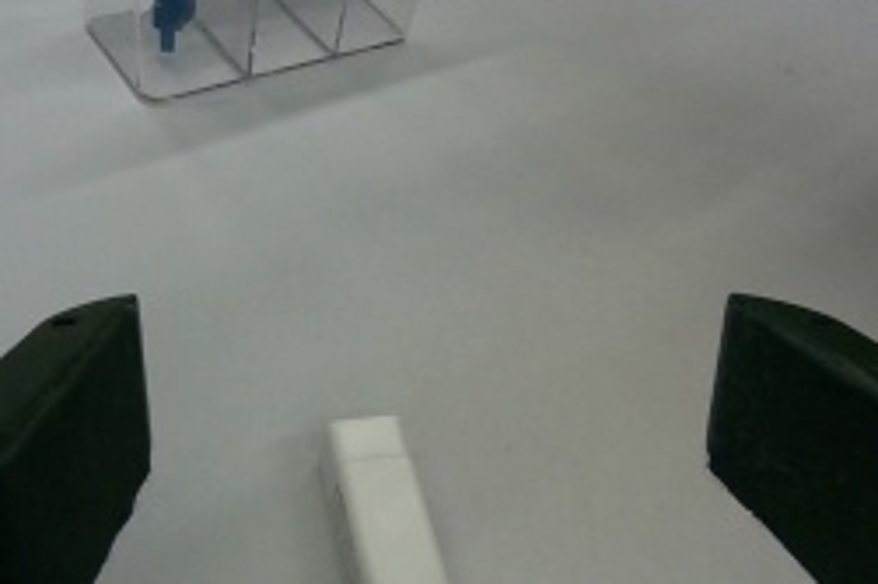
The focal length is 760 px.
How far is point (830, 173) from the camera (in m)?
0.34
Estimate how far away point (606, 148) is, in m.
0.32
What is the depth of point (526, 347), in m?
0.24
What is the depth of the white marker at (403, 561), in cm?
16.7
